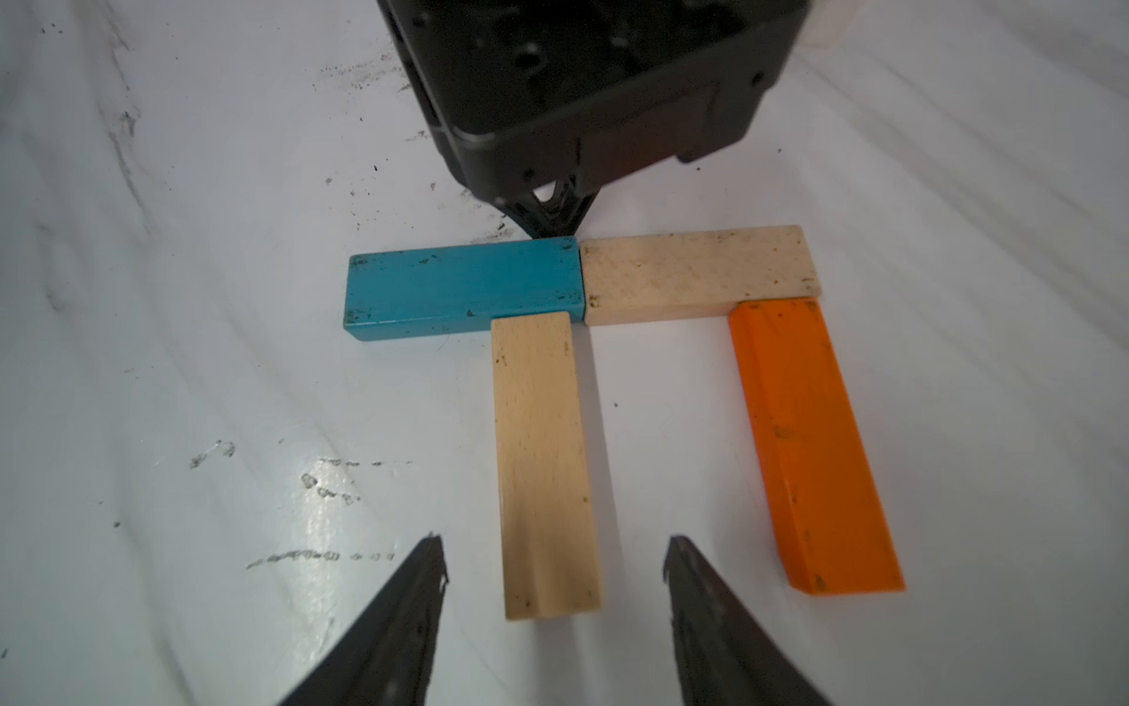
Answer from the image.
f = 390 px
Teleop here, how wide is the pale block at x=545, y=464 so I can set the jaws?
3 cm.
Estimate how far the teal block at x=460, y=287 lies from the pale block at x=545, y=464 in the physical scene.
7 cm.
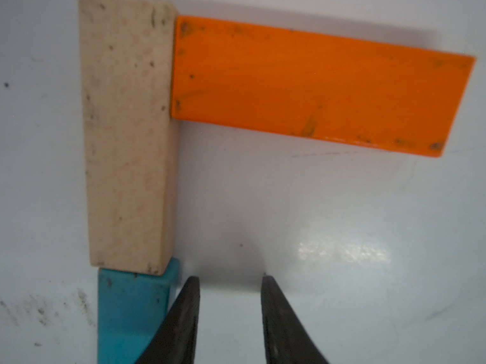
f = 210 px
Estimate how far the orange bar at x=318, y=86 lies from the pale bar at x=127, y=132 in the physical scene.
6 cm.
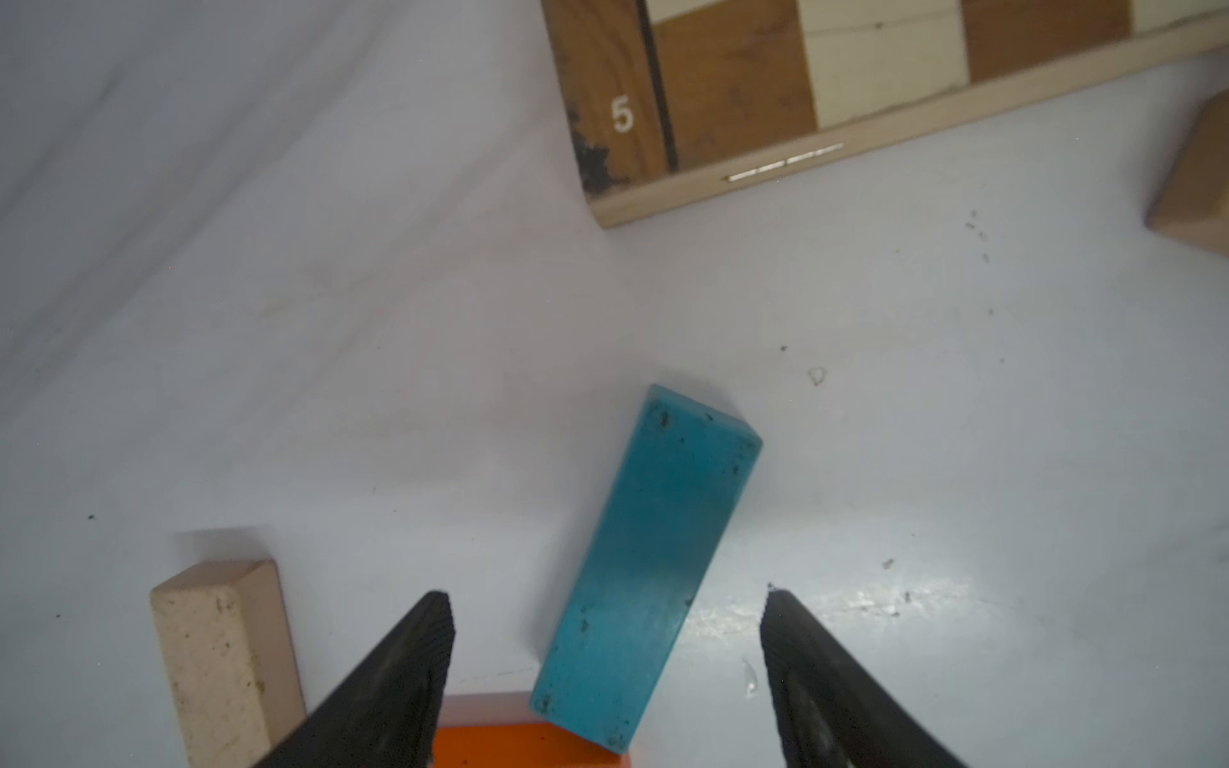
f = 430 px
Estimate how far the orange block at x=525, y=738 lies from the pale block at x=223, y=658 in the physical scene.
9 cm.
